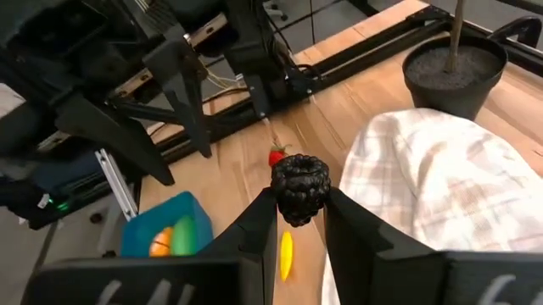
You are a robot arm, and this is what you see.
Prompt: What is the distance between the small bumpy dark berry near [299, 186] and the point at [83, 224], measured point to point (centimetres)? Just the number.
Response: 234.9

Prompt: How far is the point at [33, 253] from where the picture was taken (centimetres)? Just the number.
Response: 191.6

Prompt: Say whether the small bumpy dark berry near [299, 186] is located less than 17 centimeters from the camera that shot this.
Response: yes

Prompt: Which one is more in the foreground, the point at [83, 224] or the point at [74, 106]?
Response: point at [74, 106]

